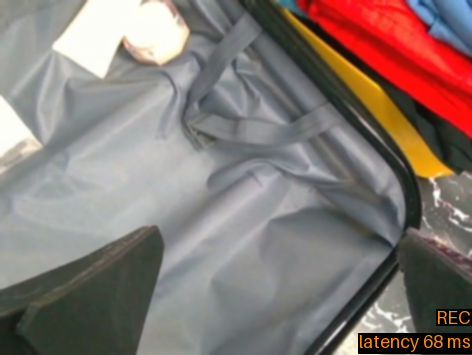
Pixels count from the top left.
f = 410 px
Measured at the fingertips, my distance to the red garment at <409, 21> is 25.9 centimetres.
